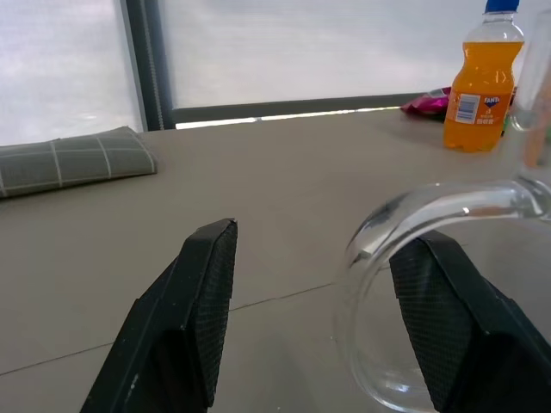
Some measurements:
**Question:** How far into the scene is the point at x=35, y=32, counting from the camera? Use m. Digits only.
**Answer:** 0.507

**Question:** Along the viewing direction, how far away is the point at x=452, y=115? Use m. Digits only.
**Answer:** 0.395

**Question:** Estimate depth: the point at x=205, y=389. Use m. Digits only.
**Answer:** 0.068

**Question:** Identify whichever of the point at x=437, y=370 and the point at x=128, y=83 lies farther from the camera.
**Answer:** point at x=128, y=83

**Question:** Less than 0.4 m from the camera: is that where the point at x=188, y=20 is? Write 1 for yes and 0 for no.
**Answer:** 0

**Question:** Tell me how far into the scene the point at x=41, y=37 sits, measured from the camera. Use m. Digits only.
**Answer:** 0.512

